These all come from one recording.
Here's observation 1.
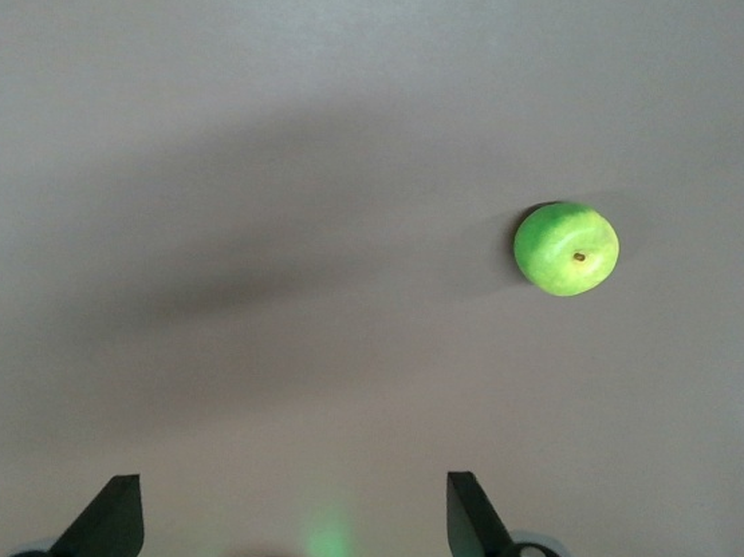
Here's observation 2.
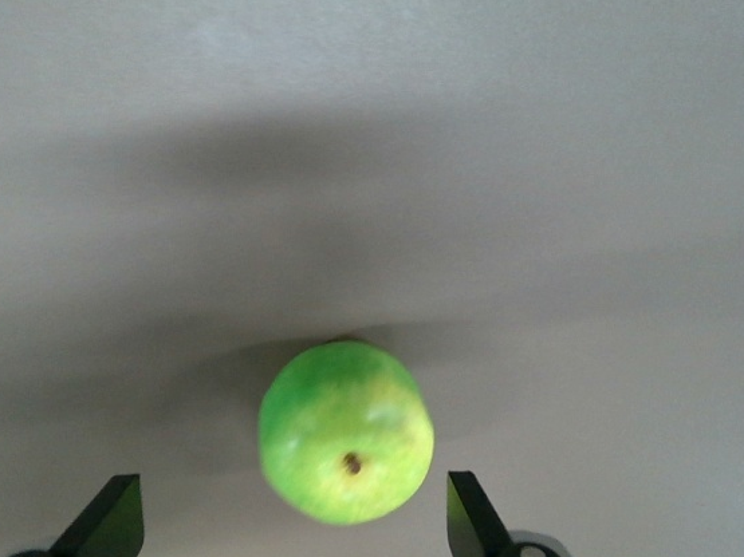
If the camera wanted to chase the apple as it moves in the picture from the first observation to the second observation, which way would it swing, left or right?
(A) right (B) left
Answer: (B)
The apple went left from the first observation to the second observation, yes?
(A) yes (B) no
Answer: (A)
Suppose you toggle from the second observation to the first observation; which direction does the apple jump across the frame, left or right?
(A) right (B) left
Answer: (A)
